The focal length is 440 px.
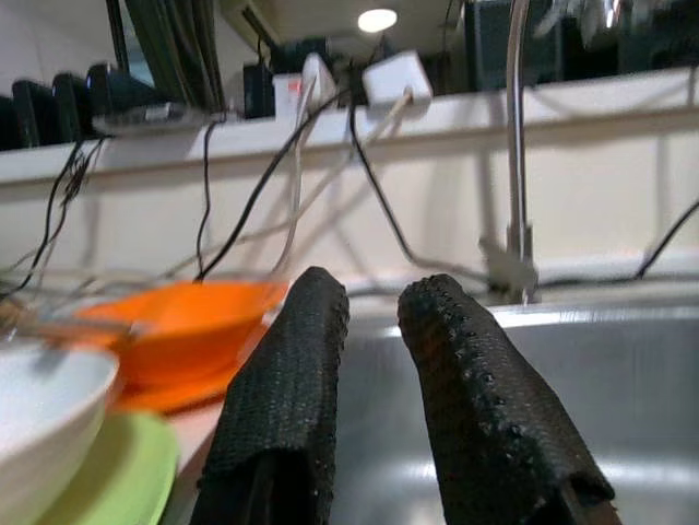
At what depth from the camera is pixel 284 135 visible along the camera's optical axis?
0.527 metres

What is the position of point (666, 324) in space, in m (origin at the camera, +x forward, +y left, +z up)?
(0.437, -0.323, -0.067)

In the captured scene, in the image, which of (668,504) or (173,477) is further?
(668,504)

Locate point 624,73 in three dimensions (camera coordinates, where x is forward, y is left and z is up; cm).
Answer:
(53.4, -34.2, 22.7)

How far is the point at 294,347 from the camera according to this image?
0.069m

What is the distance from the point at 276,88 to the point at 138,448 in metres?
0.486

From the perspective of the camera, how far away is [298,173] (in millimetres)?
509

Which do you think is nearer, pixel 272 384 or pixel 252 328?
pixel 272 384

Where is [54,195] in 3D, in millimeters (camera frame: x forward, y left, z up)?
(574, 387, 83)

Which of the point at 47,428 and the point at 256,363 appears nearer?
the point at 256,363

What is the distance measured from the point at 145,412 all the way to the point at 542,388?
10.84 inches

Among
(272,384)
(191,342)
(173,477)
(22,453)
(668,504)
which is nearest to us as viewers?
(272,384)

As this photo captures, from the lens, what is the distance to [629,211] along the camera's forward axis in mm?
531

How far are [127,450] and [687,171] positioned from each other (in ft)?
2.082

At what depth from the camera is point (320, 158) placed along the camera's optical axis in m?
0.546

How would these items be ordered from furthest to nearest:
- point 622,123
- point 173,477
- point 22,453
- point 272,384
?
point 622,123 > point 173,477 > point 22,453 > point 272,384

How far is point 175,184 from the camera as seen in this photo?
1.876 ft

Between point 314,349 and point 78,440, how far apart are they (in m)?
0.149

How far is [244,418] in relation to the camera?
60 mm

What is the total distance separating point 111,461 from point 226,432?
215mm

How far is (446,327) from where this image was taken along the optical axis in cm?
8.1

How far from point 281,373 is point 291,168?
51.0 cm

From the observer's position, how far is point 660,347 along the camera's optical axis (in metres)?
0.440
